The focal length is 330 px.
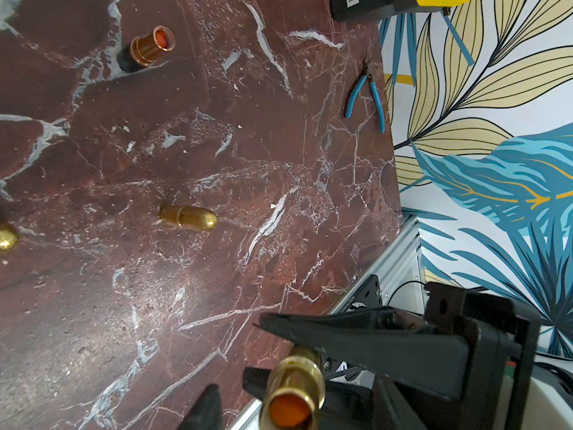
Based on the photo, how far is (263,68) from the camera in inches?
15.53

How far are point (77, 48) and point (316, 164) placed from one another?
1.006ft

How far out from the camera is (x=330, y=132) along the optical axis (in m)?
0.498

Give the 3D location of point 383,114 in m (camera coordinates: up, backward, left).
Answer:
(0.182, -0.622, -0.190)

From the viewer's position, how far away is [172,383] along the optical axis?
0.331 meters

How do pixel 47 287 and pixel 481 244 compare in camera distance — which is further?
pixel 481 244

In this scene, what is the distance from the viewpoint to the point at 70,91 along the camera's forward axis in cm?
25.6

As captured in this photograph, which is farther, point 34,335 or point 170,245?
point 170,245

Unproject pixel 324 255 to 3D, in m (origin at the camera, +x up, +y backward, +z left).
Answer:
(-0.058, -0.504, -0.061)

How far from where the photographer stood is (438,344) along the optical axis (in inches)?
4.79

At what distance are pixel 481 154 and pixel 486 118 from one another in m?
0.064

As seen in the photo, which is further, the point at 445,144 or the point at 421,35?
the point at 445,144

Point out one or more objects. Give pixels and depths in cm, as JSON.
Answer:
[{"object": "copper lipstick", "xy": [145, 48], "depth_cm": 24.6}, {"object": "gold lipstick", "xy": [291, 407], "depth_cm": 9.9}]

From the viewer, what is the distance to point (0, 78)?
0.227 m

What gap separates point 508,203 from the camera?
61.0cm

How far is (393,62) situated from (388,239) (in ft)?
1.105

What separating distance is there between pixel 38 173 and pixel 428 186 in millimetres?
674

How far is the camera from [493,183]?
2.015 feet
